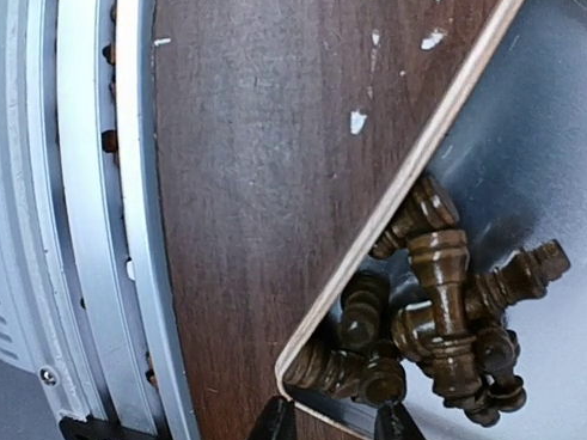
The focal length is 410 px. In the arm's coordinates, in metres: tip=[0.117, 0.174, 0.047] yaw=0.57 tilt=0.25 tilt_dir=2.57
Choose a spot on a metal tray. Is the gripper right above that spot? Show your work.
Metal tray: pixel (573, 145)
Spot straight below the gripper: (342, 364)
Gap right in the picture ≈ 0.071 m
Gap up in the picture ≈ 0.065 m
Picture right, in the arm's axes = (cos(yaw), sin(yaw)) = (cos(0.57), sin(0.57)) = (0.842, 0.540)
Picture up, in the arm's axes = (-sin(yaw), cos(yaw)) = (-0.540, 0.842)
Move = gap right × picture right + gap up × picture up = 0.071 × (0.842, 0.540) + 0.065 × (-0.540, 0.842) = (0.025, 0.093) m
Target = tip + move = (0.117, 0.174) + (0.025, 0.093) = (0.142, 0.267) m
Length of the move = √(0.025² + 0.093²) = 0.096 m
Lined up (within 0.02 m)? 0.096 ≥ 0.02, so no
